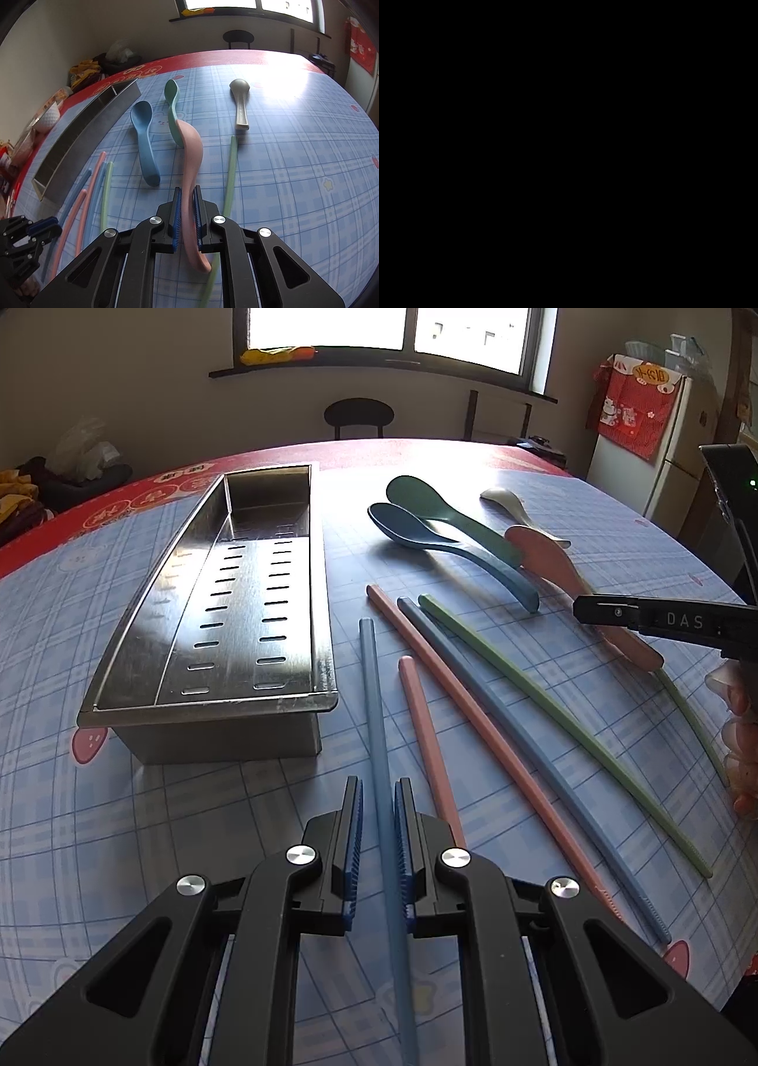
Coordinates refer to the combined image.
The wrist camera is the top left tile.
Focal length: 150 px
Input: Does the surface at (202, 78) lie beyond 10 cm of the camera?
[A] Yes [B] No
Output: A
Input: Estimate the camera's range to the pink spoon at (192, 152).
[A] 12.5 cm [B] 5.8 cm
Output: A
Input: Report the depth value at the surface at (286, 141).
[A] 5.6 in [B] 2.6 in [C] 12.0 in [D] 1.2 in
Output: A
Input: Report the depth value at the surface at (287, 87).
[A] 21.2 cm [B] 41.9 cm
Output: A
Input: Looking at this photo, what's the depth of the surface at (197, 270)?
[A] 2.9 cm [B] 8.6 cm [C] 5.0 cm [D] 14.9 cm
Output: B
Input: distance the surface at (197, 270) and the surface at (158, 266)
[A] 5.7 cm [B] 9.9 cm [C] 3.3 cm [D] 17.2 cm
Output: C
